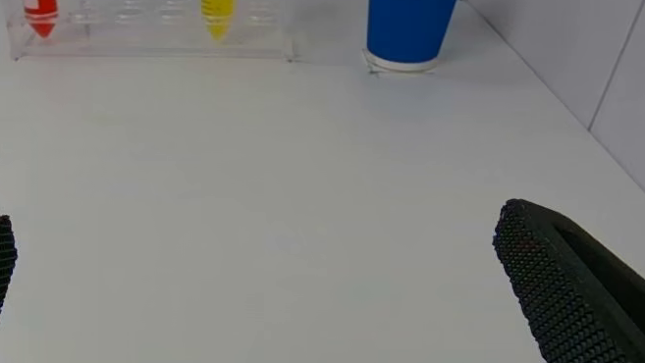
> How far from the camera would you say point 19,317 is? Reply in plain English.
Relative to the camera, point 19,317 sits at a depth of 27.4 cm.
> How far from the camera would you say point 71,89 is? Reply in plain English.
The camera is separated from point 71,89 by 47.5 cm.
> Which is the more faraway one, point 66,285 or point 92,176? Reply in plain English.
Depth comparison of point 66,285 and point 92,176: the farther is point 92,176.
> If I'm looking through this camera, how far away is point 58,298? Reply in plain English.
From where the picture was taken, point 58,298 is about 28.7 cm away.
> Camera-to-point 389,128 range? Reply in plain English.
The depth of point 389,128 is 46.8 cm.
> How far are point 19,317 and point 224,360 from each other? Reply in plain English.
A string stretched from point 19,317 to point 224,360 would measure 9.9 cm.
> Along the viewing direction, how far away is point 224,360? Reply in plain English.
From the lens, point 224,360 is about 26.9 cm away.
